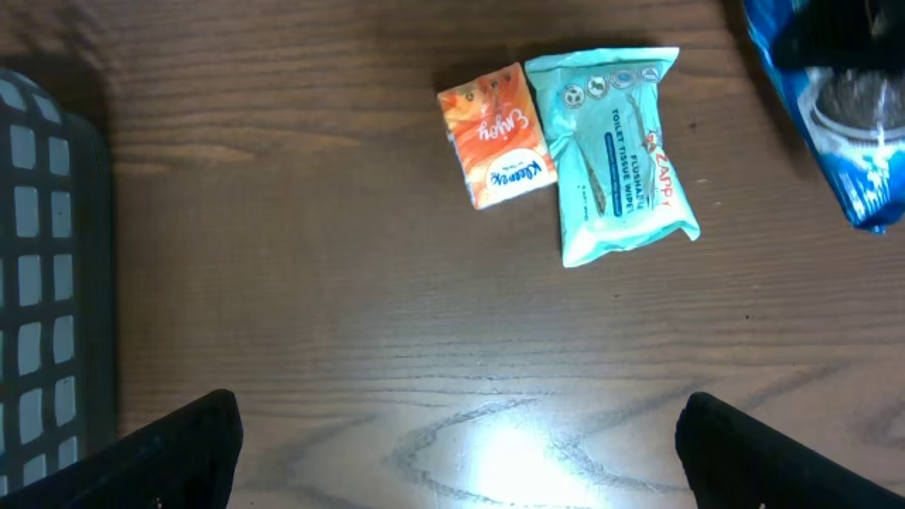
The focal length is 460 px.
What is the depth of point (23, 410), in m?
0.24
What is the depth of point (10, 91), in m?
0.24
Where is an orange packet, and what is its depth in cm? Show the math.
Location: (488, 106)
Edges: (476, 78), (518, 194)
Size in the image = √((518 - 476)² + (194 - 78)²) = 123 px
True size ≈ 7.3 cm
Depth = focal length · true size / size in the image = 460 · 7.3 / 123 = 27.3 cm
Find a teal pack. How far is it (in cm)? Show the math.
Location: (624, 204)
Edges: (600, 50), (637, 246)
Size in the image = √((637 - 600)² + (246 - 50)²) = 199 px
True size ≈ 11.7 cm
Depth = focal length · true size / size in the image = 460 · 11.7 / 199 = 27.0 cm
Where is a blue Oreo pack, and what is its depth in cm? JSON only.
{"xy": [843, 103], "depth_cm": 24.1}
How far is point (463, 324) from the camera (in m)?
0.31
